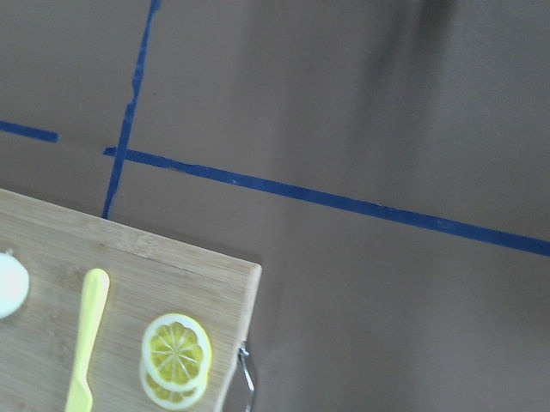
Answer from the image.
point <241, 209> depth estimate: 332 millimeters
sensor-to-point <147, 187> distance: 354 millimeters
estimated 3D distance, point <414, 275> to point <538, 300>: 83 millimeters
point <538, 300> distance to camera: 276 millimeters
